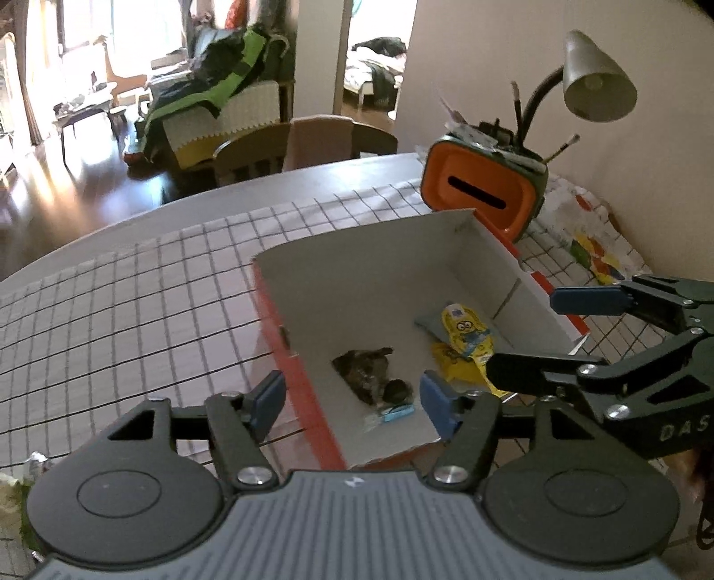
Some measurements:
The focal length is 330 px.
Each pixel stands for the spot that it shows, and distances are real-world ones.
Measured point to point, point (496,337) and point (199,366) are 357 mm apart.
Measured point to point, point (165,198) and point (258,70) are 985 mm apart.
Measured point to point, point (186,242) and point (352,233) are 276 mm apart.
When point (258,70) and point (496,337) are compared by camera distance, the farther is point (258,70).
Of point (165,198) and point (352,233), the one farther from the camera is point (165,198).
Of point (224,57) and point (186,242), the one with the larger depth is point (224,57).
